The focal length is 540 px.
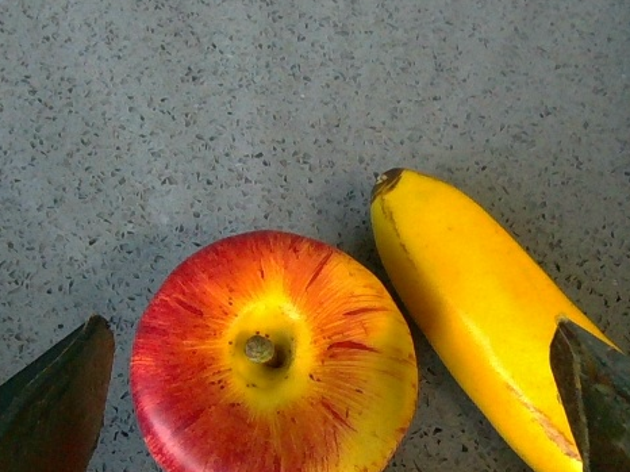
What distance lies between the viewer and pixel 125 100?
0.690 ft

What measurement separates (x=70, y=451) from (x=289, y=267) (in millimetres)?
63

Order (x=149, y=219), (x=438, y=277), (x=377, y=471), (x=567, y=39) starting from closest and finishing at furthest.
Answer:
1. (x=377, y=471)
2. (x=438, y=277)
3. (x=149, y=219)
4. (x=567, y=39)

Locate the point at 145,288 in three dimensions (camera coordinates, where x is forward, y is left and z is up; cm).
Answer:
(18.3, 5.8, -1.8)

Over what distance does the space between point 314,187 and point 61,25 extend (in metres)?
0.133

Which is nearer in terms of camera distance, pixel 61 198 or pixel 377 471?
pixel 377 471

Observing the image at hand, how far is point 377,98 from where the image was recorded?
0.221 meters

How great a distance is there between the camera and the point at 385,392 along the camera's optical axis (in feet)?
0.387

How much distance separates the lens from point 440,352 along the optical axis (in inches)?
6.58

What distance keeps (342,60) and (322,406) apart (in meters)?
0.156

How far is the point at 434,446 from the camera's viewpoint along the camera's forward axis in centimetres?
17.2

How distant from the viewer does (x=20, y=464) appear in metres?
0.070

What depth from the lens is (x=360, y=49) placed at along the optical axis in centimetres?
23.0

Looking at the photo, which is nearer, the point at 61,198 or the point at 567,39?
the point at 61,198

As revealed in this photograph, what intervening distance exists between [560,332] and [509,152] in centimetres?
12.9

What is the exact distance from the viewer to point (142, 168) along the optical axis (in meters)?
0.200

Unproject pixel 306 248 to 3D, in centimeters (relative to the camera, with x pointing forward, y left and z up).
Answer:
(13.4, 0.2, -0.3)
